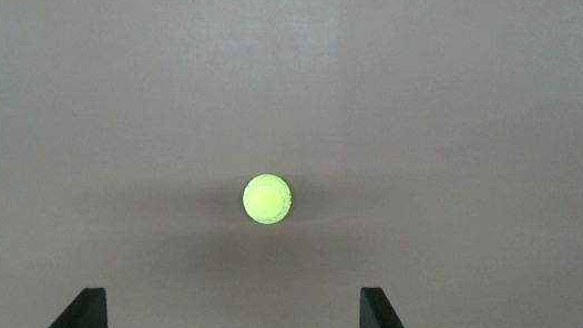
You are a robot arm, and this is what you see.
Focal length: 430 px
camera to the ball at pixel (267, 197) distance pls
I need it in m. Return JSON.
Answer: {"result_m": 0.562}
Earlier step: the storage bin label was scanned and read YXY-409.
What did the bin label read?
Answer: YXY-409
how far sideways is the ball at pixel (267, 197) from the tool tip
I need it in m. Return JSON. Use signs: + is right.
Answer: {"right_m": 0.017}
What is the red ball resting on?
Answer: The ball is yellow-green, not red; it's on a plain grey surface.
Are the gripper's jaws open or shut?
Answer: Open
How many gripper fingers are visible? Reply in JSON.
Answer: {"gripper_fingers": 2}
